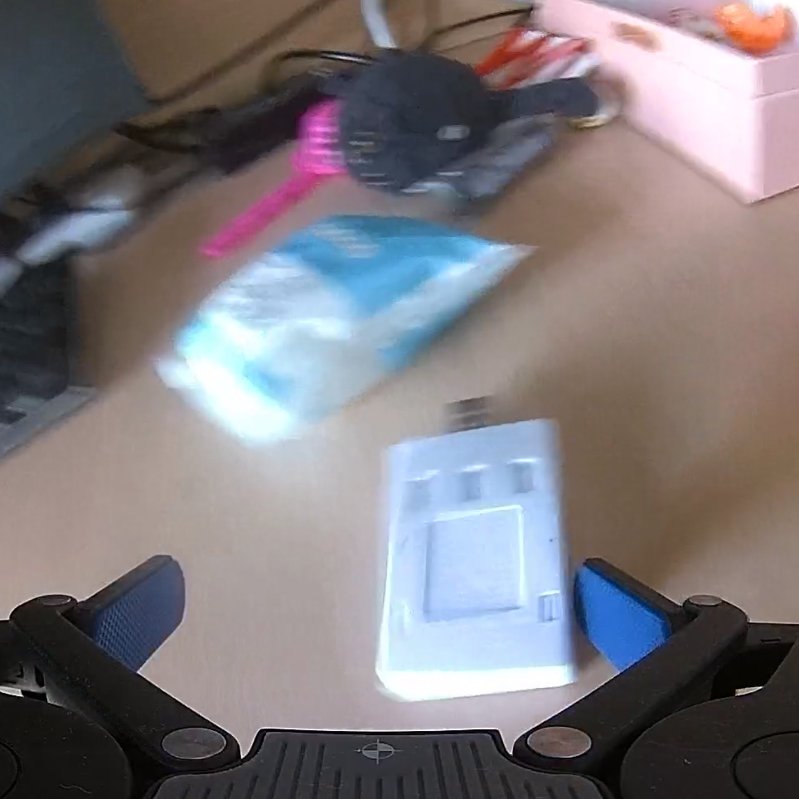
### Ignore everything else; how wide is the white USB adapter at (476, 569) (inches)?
Somewhere near 1.8 in.

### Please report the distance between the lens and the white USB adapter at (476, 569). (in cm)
Estimated at 15.5 cm.

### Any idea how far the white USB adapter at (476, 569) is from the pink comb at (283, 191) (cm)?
About 28.1 cm, straight-line.

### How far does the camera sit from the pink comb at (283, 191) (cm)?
That's 35.9 cm.

